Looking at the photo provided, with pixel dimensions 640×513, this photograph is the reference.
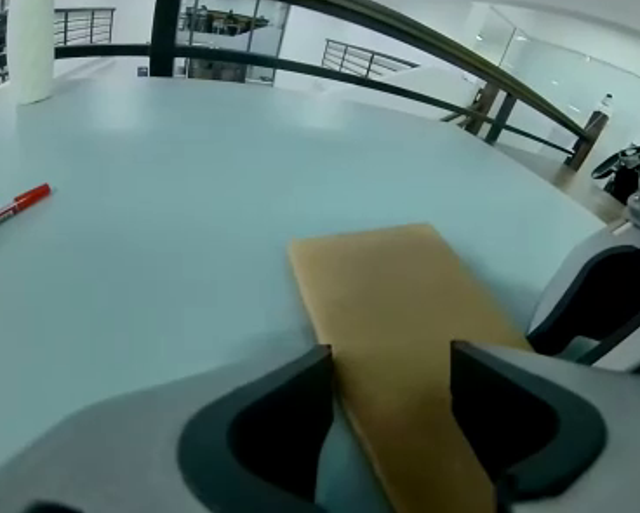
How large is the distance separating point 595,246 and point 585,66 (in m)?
5.284

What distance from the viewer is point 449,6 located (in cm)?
264.6

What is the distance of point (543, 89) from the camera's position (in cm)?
293.7

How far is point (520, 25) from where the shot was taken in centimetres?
258.3

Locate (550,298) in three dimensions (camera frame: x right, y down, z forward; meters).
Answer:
(0.153, 0.034, 0.139)

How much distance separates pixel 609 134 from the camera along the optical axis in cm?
221.0

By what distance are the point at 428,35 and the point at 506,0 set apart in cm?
330.9

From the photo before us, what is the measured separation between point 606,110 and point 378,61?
15.105 ft

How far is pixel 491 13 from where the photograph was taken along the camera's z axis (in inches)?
102.43

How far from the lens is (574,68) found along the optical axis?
2.354 meters

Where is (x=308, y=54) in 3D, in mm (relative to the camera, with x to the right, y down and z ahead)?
(-565, -5493, 6213)

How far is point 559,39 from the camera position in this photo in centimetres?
227.9

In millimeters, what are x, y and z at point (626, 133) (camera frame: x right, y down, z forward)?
(4350, -1701, 1963)

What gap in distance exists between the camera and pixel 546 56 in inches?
105.64

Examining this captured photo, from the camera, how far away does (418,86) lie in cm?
222.0
